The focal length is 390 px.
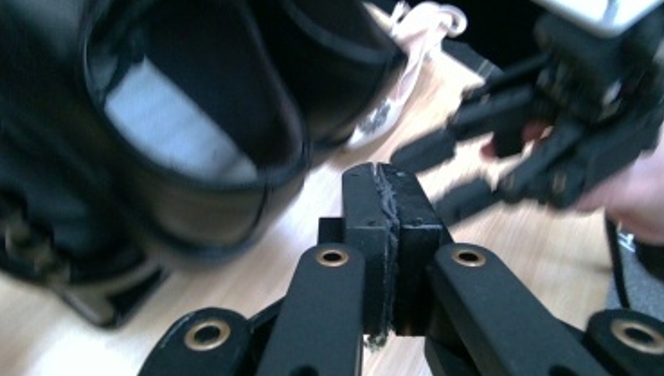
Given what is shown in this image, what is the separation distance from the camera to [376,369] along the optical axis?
0.31 meters

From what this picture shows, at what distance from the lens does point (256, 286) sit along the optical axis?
32.4cm

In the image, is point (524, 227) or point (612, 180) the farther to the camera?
point (524, 227)

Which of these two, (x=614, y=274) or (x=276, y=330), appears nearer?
(x=276, y=330)

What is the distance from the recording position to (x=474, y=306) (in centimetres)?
6.0

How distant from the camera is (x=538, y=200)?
19.9 centimetres

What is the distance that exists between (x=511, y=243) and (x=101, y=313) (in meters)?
0.38

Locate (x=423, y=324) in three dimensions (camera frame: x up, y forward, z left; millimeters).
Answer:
(-31, 87, -21)

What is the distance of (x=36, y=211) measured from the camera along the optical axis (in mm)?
169

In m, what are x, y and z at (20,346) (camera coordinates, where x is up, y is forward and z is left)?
(-0.108, 0.265, 0.211)

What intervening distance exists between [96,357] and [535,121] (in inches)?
12.90

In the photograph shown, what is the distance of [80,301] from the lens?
9.27 inches

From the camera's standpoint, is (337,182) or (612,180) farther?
(337,182)

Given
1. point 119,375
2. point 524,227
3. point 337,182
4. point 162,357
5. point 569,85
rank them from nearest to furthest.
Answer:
point 162,357
point 569,85
point 119,375
point 337,182
point 524,227

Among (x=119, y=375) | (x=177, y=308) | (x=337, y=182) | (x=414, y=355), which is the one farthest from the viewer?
(x=337, y=182)

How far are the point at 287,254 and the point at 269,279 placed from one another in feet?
0.09

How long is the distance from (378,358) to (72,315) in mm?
233

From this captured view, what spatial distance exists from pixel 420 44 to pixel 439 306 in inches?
17.14

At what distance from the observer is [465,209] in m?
0.21

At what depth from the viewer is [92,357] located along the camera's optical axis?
0.27 m

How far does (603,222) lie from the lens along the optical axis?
463 mm

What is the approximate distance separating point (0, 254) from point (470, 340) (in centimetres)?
21.7

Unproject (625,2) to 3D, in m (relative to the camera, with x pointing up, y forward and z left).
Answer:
(0.076, 0.159, -0.121)
